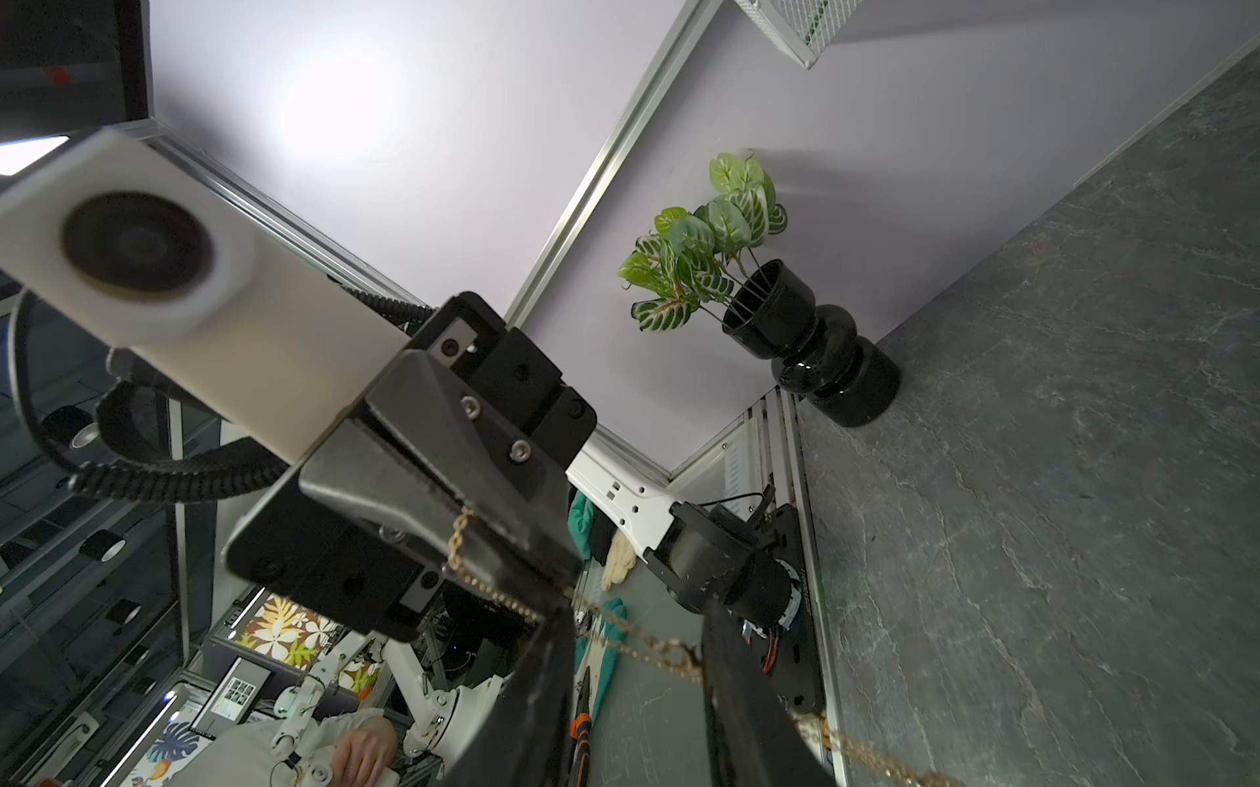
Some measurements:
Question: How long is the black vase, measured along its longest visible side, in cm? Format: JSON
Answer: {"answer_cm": 19.4}

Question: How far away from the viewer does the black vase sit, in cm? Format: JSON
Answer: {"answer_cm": 45.4}

